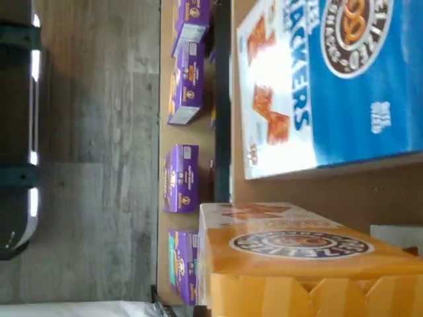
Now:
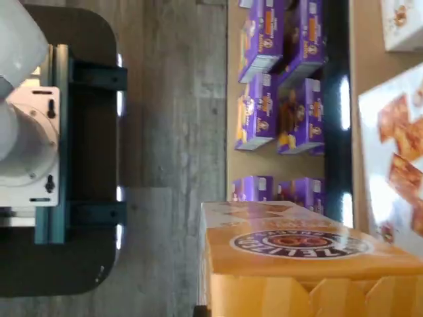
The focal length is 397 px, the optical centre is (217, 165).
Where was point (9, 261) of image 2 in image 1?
out of view
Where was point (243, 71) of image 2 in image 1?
[174, 44]
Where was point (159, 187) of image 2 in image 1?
[89, 163]
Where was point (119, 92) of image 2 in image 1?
[34, 52]
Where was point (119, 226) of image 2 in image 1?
[33, 191]
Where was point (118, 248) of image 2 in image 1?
[32, 216]
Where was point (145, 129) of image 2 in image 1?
[74, 103]
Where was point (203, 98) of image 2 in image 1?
[137, 72]
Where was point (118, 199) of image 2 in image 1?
[31, 162]
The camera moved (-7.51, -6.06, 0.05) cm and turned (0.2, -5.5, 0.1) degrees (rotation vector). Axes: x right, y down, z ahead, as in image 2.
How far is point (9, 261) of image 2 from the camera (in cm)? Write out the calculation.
In image 1: out of view, so can't triangulate
Depth ≈ 67.2 cm
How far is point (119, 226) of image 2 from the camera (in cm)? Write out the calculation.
In image 1: (33, 191)
Lens distortion: small
Without the rotation = (33, 191) rotated by (-0.2, 5.5, -0.1) degrees = (77, 192)
Parallax in x = 77 − 119 = -42 px
Pixels from centre = 77 − 217 = -140 px
Depth = (focal length × move right − pixels from centre × move ahead) ÷ parallax = (397 × (-7.51) − (-140) × 0.05) ÷ (-42) = (-2981.47 − (-7)) ÷ (-42) = -2974.47 ÷ (-42) = 70.8 cm
